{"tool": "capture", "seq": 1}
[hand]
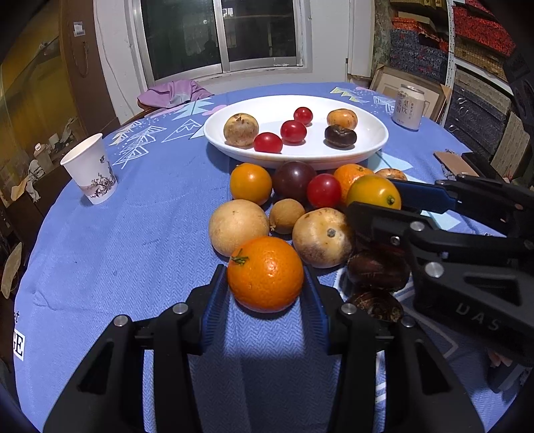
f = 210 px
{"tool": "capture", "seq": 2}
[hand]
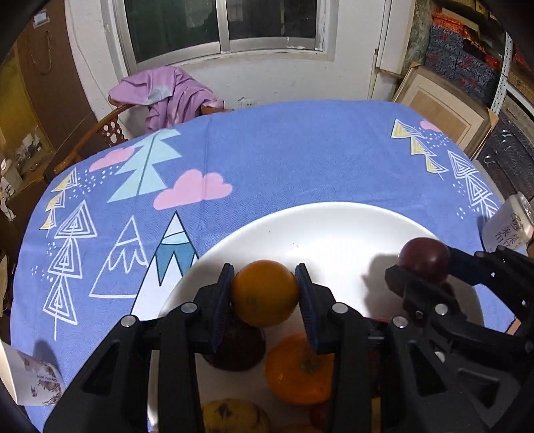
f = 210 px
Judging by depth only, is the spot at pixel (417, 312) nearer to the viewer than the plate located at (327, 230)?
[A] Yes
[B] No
[A]
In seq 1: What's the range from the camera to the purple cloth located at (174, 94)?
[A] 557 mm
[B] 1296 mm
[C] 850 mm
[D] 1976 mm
[C]
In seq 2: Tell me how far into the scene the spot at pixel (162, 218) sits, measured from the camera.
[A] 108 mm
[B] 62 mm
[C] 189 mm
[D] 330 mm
[C]
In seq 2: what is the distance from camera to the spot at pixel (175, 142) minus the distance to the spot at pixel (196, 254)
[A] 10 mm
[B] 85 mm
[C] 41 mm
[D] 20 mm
[B]
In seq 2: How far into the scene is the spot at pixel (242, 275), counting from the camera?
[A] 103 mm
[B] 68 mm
[A]
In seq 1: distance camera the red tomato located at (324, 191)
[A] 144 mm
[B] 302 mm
[A]
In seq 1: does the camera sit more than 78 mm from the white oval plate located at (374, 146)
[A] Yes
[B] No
[A]
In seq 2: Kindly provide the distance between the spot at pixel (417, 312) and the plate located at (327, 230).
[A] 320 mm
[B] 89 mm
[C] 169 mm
[B]
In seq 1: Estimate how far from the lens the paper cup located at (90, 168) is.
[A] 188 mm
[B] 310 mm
[A]
